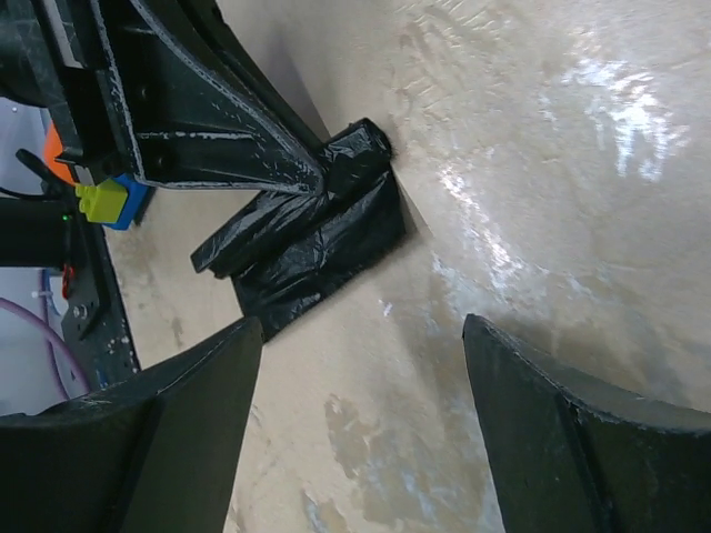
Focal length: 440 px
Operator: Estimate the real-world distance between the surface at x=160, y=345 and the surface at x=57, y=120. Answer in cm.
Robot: 19.5 cm
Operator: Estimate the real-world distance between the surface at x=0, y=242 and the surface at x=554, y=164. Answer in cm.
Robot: 42.5 cm
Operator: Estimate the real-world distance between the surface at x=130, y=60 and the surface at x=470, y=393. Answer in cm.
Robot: 17.8 cm
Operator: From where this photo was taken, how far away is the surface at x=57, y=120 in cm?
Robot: 16.6 cm
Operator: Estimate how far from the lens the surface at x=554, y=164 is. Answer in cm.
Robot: 14.2 cm
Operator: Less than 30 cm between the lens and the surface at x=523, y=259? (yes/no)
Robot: Yes
